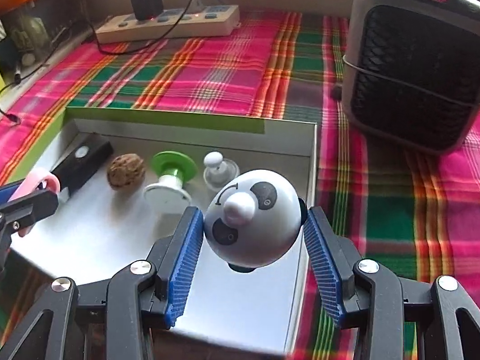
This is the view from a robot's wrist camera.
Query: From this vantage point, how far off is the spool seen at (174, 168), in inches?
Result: 7.2 in.
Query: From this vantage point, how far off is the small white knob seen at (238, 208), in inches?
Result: 4.2 in.
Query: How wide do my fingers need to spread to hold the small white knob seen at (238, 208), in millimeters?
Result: 13 mm.
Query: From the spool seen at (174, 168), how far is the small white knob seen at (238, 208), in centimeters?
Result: 9.0 cm.
